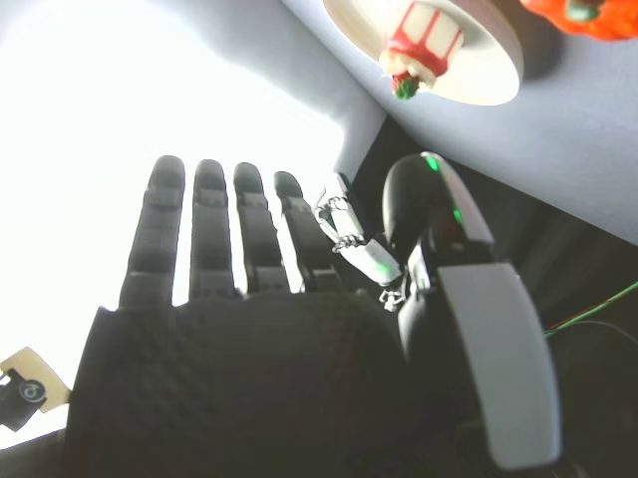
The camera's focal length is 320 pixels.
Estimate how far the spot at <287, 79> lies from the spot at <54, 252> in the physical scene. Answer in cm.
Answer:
About 37 cm.
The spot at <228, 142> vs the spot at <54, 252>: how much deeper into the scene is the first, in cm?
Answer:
About 8 cm.
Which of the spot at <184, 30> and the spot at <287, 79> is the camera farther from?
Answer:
The spot at <287, 79>.
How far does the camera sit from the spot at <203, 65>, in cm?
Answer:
About 37 cm.
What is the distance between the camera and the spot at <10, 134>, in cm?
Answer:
About 29 cm.
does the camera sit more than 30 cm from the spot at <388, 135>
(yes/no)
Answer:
Yes.
